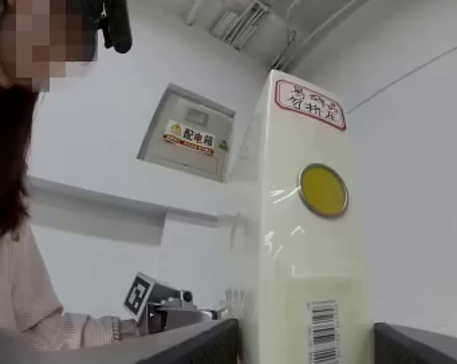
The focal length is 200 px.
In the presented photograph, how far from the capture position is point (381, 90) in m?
0.830

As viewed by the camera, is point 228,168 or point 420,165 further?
point 228,168

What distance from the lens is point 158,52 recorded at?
125.1 cm

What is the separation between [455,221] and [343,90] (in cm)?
99.0

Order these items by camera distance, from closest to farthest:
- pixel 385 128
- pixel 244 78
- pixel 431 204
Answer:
pixel 431 204, pixel 385 128, pixel 244 78

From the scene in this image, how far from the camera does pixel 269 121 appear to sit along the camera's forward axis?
0.359 feet

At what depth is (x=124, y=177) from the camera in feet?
2.963

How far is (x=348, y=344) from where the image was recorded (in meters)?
0.065

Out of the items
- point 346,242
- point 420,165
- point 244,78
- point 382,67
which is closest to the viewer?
point 346,242

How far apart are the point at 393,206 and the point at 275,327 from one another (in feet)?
2.786

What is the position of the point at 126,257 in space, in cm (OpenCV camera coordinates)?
(-46.4, 31.1, 87.5)

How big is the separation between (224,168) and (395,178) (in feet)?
2.821

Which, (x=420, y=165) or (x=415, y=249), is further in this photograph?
(x=420, y=165)

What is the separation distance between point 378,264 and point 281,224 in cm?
83.4

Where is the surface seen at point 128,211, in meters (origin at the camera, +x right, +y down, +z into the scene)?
(-0.470, 0.120, 0.960)

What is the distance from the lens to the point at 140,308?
0.267 meters

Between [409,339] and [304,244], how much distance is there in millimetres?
66

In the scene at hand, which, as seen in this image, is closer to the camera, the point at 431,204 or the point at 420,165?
the point at 431,204

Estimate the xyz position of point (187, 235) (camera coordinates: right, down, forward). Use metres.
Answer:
(-0.194, 0.239, 0.931)

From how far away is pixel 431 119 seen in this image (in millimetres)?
560

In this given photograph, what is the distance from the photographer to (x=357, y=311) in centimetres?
7.1

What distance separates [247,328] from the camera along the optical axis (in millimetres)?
87

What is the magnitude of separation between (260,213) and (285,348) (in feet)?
0.209
